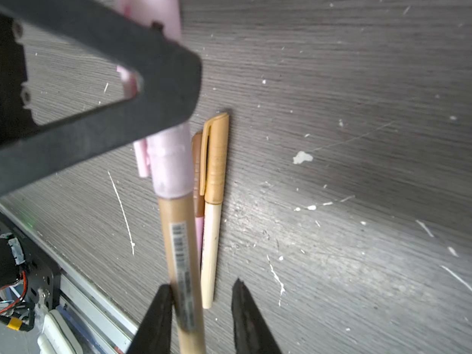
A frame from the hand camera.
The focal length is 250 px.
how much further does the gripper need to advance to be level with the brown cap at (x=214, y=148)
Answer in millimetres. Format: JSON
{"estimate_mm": 89}
